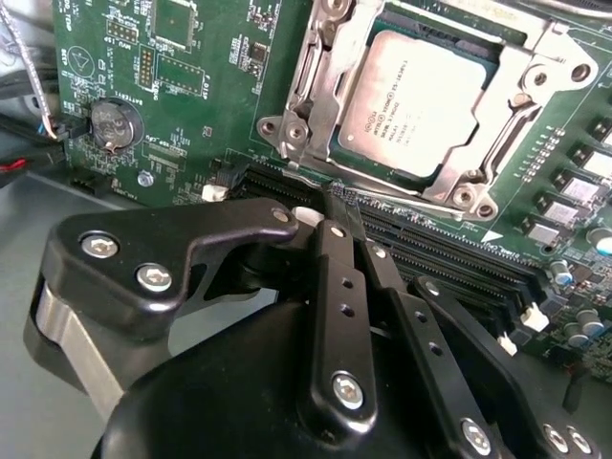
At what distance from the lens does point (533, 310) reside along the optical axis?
15.4cm

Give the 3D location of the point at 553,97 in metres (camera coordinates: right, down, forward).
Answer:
(0.084, -0.044, 0.126)

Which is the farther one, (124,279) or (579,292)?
(579,292)

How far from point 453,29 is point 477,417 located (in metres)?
0.112

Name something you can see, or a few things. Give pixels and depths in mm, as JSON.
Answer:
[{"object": "coin battery", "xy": [110, 125], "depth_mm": 164}, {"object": "cpu cover", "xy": [320, 91], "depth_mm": 136}, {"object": "green motherboard", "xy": [183, 86], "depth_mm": 154}]

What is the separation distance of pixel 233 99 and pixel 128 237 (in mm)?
90

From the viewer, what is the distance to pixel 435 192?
0.146 metres

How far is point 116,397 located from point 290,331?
0.035 m

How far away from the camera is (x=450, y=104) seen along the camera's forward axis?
0.420 feet

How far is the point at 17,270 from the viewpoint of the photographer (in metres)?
0.146

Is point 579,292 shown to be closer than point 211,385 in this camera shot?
No

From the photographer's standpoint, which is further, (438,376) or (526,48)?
(526,48)

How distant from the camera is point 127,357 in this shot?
0.068 m

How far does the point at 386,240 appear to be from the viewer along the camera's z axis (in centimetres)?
16.6

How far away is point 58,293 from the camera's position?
0.072m

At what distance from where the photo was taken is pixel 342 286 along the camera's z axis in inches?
3.69

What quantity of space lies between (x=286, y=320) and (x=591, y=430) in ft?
0.542

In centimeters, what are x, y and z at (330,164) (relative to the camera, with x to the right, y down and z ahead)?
(1.0, -2.5, 15.5)
